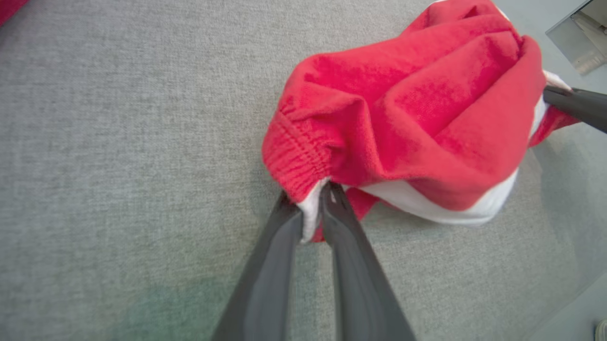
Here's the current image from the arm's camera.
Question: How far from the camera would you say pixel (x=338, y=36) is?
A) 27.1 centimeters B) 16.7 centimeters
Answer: B) 16.7 centimeters

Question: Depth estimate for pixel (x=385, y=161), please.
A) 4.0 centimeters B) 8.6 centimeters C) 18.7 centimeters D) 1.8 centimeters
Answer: B) 8.6 centimeters

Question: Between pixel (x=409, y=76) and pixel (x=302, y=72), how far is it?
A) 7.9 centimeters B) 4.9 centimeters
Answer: B) 4.9 centimeters

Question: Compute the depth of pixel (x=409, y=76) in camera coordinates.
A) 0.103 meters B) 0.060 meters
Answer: A) 0.103 meters

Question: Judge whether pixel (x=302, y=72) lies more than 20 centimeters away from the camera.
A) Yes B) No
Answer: B) No

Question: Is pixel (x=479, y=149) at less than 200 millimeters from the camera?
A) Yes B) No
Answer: A) Yes

